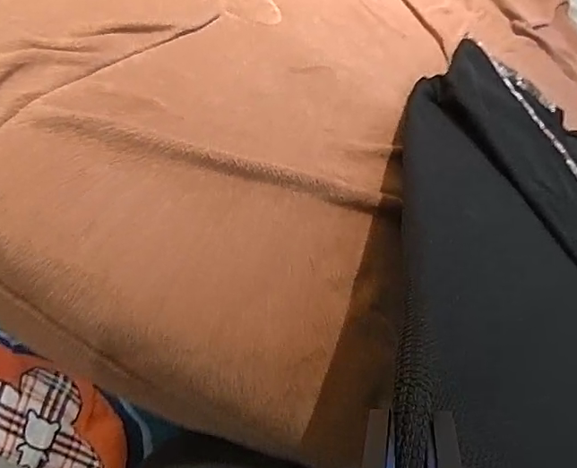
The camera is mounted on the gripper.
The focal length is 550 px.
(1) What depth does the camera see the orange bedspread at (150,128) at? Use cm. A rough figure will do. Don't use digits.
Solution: twenty-six centimetres
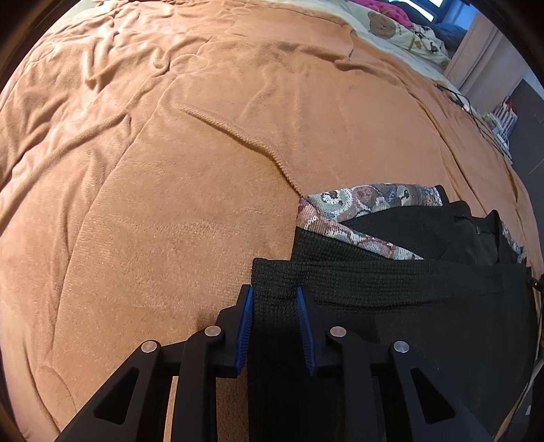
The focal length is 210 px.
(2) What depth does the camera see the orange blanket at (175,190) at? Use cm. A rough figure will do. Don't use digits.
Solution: thirteen centimetres
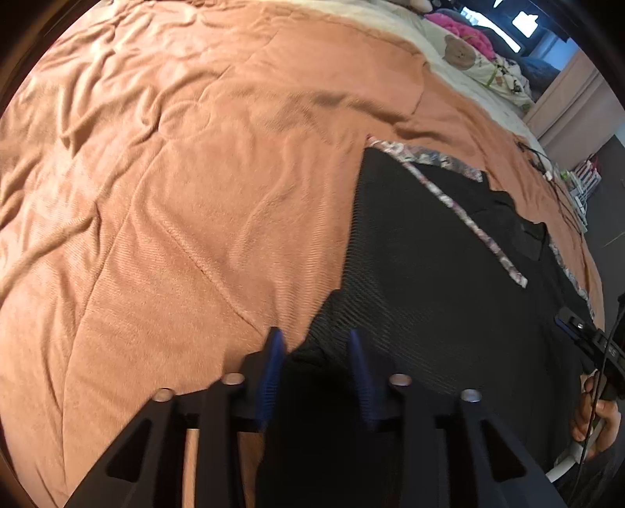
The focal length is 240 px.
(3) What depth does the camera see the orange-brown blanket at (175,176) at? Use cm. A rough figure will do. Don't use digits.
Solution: fifteen centimetres
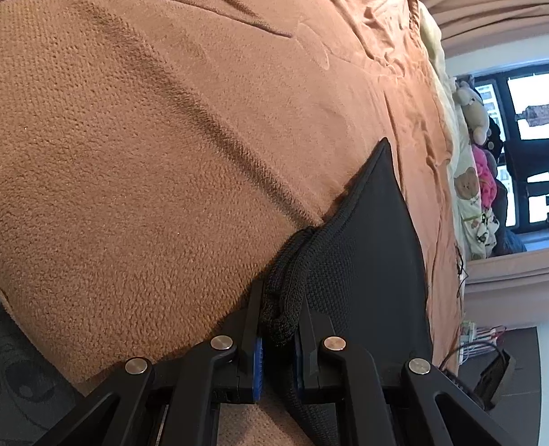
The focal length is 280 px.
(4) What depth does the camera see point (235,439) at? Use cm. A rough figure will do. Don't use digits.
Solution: ten centimetres
